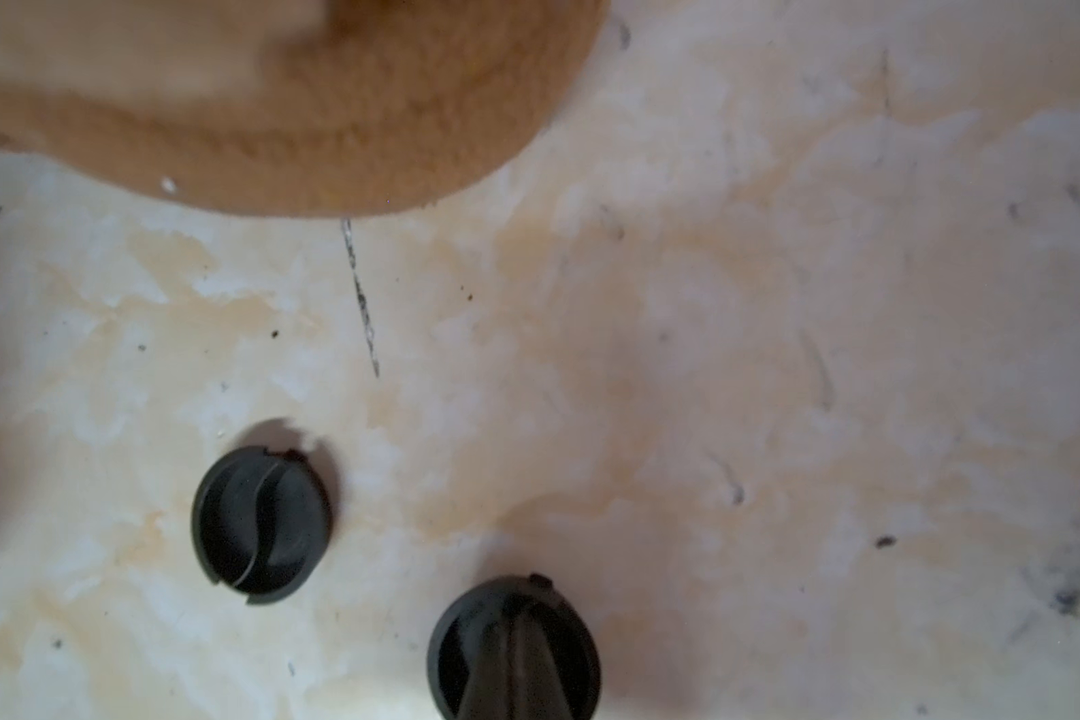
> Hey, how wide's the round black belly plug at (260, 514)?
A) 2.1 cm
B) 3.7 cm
B
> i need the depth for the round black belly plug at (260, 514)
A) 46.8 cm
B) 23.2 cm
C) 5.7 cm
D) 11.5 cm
D
